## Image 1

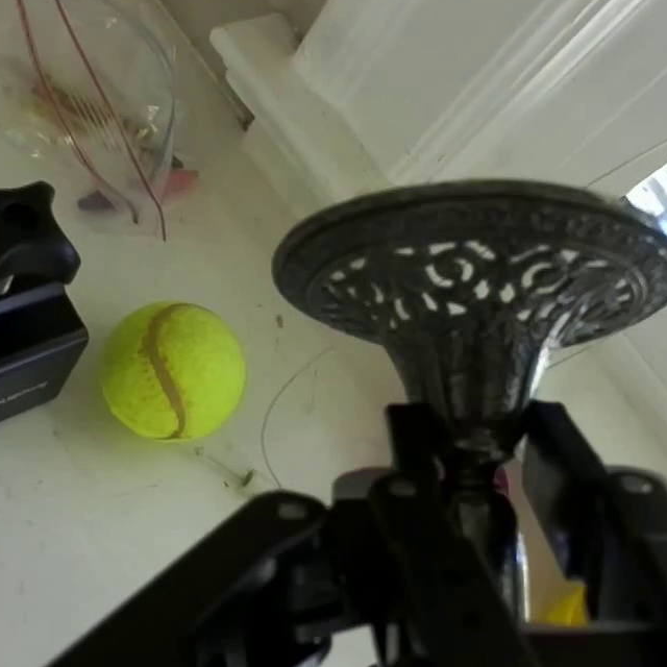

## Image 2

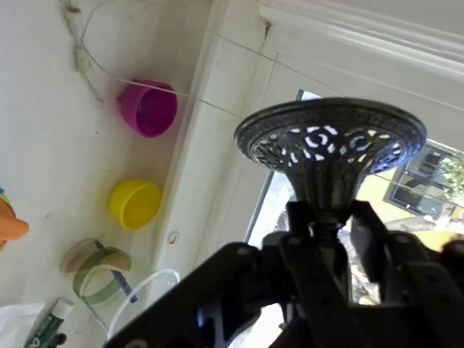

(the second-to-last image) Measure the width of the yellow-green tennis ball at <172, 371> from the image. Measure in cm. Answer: 6.2 cm wide.
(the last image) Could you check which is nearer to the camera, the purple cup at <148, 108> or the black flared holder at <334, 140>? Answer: The black flared holder is closest.
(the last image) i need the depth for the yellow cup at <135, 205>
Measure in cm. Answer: It's roughly 42.5 cm from the lens.
